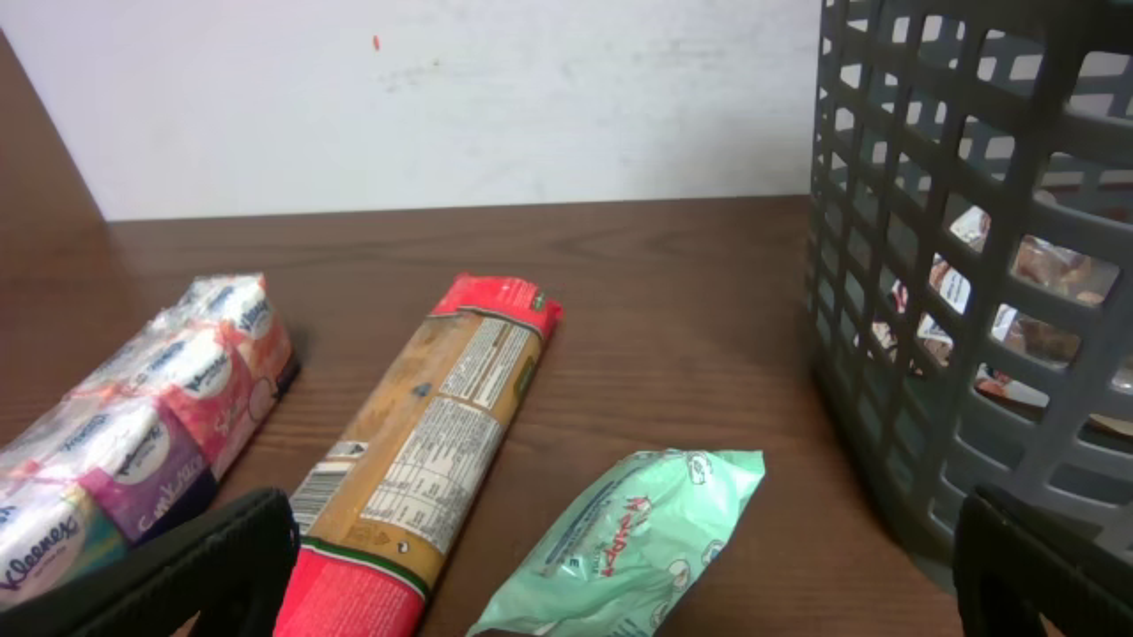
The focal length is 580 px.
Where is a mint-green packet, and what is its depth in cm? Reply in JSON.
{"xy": [634, 540], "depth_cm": 22.4}
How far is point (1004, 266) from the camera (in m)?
0.161
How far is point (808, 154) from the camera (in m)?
0.577
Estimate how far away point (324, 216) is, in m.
0.623
